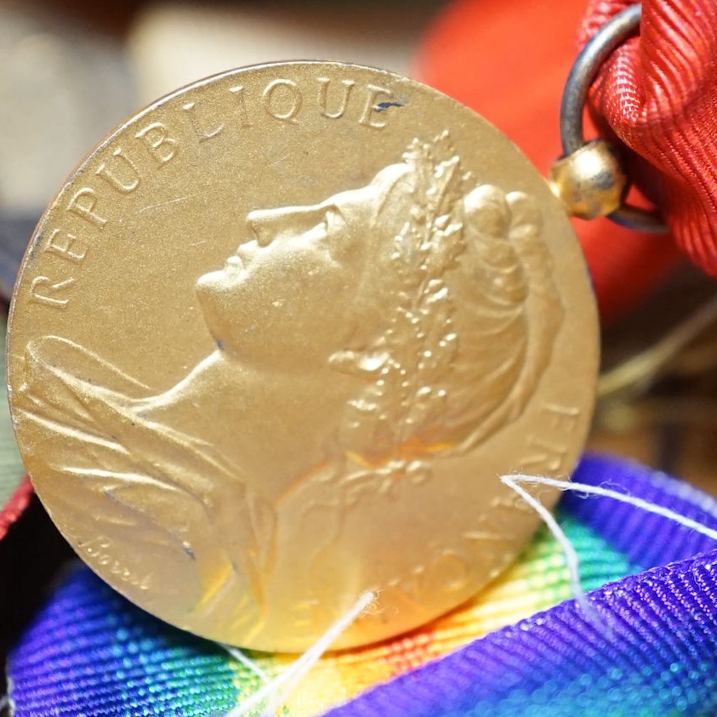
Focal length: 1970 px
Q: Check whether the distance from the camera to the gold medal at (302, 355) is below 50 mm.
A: No.
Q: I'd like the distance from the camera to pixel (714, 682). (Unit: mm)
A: 84 mm.
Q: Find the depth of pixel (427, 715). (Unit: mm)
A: It's 83 mm away.
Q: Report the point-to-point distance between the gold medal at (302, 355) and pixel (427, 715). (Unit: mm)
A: Estimated: 16 mm.
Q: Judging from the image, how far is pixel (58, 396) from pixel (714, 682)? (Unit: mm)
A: Around 31 mm, point to point.
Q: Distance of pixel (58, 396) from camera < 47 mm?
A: No.
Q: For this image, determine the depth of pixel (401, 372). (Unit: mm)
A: About 88 mm from the camera.
